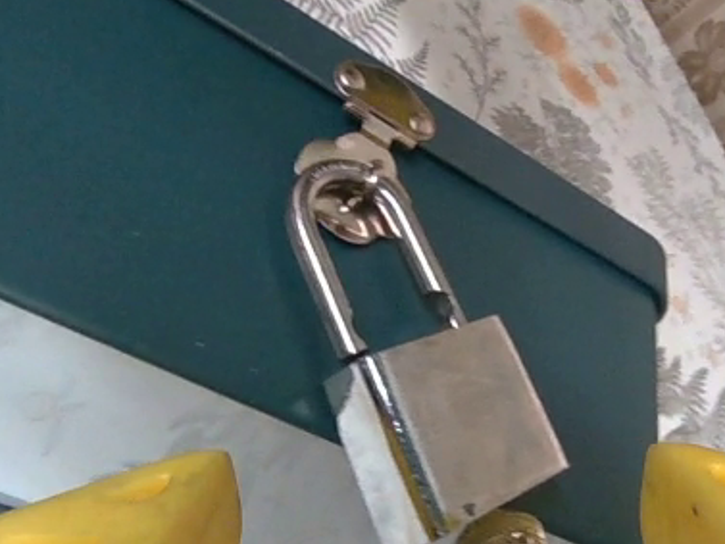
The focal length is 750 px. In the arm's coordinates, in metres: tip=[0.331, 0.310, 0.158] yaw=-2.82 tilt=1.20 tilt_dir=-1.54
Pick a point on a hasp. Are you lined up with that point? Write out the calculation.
Hasp: pixel (385, 102)
Where the gripper would land if it went straight down: (403, 500)
Gap right in the image ≈ -0.003 m
Gap up in the image ≈ 0.076 m
Image right, in the arm's axes = (cos(yaw), sin(yaw)) = (cos(-2.82), sin(-2.82)) = (-0.949, -0.316)
Image up, in the arm's axes = (-sin(yaw), cos(yaw)) = (0.316, -0.949)
Move = gap right × image right + gap up × image up = -0.003 × (-0.949, -0.316) + 0.076 × (0.316, -0.949) = (0.027, -0.071) m
Target = tip + move = (0.331, 0.310) + (0.027, -0.071) = (0.358, 0.239) m
Length of the move = √(0.027² + (-0.071)²) = 0.076 m
Lined up (within 0.02 m)? 0.076 ≥ 0.02, so no
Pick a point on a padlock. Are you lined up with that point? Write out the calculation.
Padlock: pixel (456, 420)
Where the gripper would land if it went straight down: (403, 500)
Gap right in the image ≈ 0.007 m
Gap up in the image ≈ 0.012 m
Image right, in the arm's axes = (cos(yaw), sin(yaw)) = (cos(-2.82), sin(-2.82)) = (-0.949, -0.316)
Image up, in the arm's axes = (-sin(yaw), cos(yaw)) = (0.316, -0.949)
Move = gap right × image right + gap up × image up = 0.007 × (-0.949, -0.316) + 0.012 × (0.316, -0.949) = (-0.003, -0.014) m
Target = tip + move = (0.331, 0.310) + (-0.003, -0.014) = (0.328, 0.296) m
Length of the move = √((-0.003)² + (-0.014)²) = 0.014 m
Lined up (within 0.02 m)? 0.014 < 0.02, so yes
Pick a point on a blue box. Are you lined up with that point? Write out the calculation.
Blue box: pixel (62, 64)
Where the gripper would land if it went straight down: (403, 500)
Gap right in the image ≈ -0.057 m
Gap up in the image ≈ 0.059 m
Image right, in the arm's axes = (cos(yaw), sin(yaw)) = (cos(-2.82), sin(-2.82)) = (-0.949, -0.316)
Image up, in the arm's axes = (-sin(yaw), cos(yaw)) = (0.316, -0.949)
Move = gap right × image right + gap up × image up = -0.057 × (-0.949, -0.316) + 0.059 × (0.316, -0.949) = (0.073, -0.038) m
Target = tip + move = (0.331, 0.310) + (0.073, -0.038) = (0.404, 0.272) m
Length of the move = √(0.073² + (-0.038)²) = 0.082 m
Lined up (within 0.02 m)? 0.082 ≥ 0.02, so no
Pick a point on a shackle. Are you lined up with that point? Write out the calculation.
Shackle: pixel (316, 256)
Where the gripper would land if it went straight down: (403, 500)
Gap right in the image ≈ -0.015 m
Gap up in the image ≈ 0.035 m
Image right, in the arm's axes = (cos(yaw), sin(yaw)) = (cos(-2.82), sin(-2.82)) = (-0.949, -0.316)
Image up, in the arm's axes = (-sin(yaw), cos(yaw)) = (0.316, -0.949)
Move = gap right × image right + gap up × image up = -0.015 × (-0.949, -0.316) + 0.035 × (0.316, -0.949) = (0.025, -0.028) m
Target = tip + move = (0.331, 0.310) + (0.025, -0.028) = (0.356, 0.282) m
Length of the move = √(0.025² + (-0.028)²) = 0.038 m
Lined up (within 0.02 m)? 0.038 ≥ 0.02, so no
